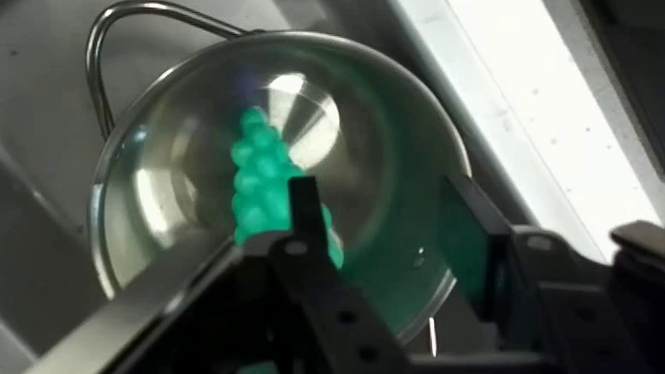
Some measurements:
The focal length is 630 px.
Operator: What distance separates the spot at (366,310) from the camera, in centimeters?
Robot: Roughly 10.1 cm.
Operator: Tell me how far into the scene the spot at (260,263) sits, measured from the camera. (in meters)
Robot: 0.128 m from the camera.
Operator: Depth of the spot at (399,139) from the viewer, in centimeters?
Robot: 20.6 cm or so.
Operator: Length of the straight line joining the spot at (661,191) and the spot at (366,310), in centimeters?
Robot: Around 92.6 cm, point to point.
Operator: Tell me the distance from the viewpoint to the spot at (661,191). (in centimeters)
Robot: 91.2 cm.
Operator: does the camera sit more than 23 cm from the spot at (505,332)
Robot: no
